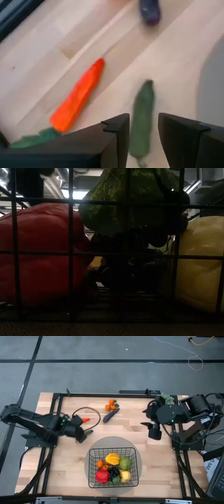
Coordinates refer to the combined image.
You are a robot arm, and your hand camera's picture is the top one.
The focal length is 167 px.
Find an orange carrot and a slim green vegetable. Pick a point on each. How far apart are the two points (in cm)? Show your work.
Orange carrot: pixel (77, 97), depth ≈ 26.9 cm
Slim green vegetable: pixel (141, 123), depth ≈ 25.3 cm
Offset across the image ≈ 11.0 cm
Depth offset = 26.9 - 25.3 = 1.6 cm
Total distance = sqrt(offset across the image^2 + depth offset^2) = sqrt(11.0^2 + 1.6^2) = 11.1 cm
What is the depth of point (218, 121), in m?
0.268
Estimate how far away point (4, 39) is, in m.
0.334
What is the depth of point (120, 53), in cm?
30.3
